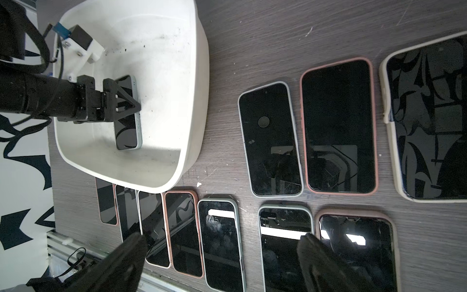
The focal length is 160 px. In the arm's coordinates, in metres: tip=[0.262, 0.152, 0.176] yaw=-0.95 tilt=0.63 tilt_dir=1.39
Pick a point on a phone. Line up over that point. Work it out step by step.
Phone: at (128, 136)
Going straight down, the gripper lands at: (277, 181)
Error right in the image ≈ -0.317 m
Error up in the image ≈ 0.063 m
Image right, in the arm's axes = (cos(yaw), sin(yaw)) = (cos(-0.95), sin(-0.95)) = (0.582, -0.813)
Image up, in the arm's axes = (-sin(yaw), cos(yaw)) = (0.813, 0.582)
Move = error right · image right + error up · image up = -0.317 · (0.582, -0.813) + 0.063 · (0.813, 0.582) = (-0.133, 0.294) m
Goal = tip + move = (0.262, 0.152) + (-0.133, 0.294) = (0.129, 0.446) m
Length of the move = √((-0.133)² + 0.294²) = 0.323 m
Lined up before the move (within 0.02 m)? 0.323 ≥ 0.02, so no
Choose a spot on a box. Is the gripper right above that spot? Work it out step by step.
Box: at (199, 75)
Going straight down, the gripper lands at: (277, 181)
Error right in the image ≈ -0.087 m
Error up in the image ≈ 0.132 m
Image right, in the arm's axes = (cos(yaw), sin(yaw)) = (cos(-0.95), sin(-0.95)) = (0.582, -0.813)
Image up, in the arm's axes = (-sin(yaw), cos(yaw)) = (0.813, 0.582)
Move = error right · image right + error up · image up = -0.087 · (0.582, -0.813) + 0.132 · (0.813, 0.582) = (0.057, 0.148) m
Goal = tip + move = (0.262, 0.152) + (0.057, 0.148) = (0.319, 0.300) m
Length of the move = √(0.057² + 0.148²) = 0.159 m
Lined up (within 0.02 m)? 0.159 ≥ 0.02, so no
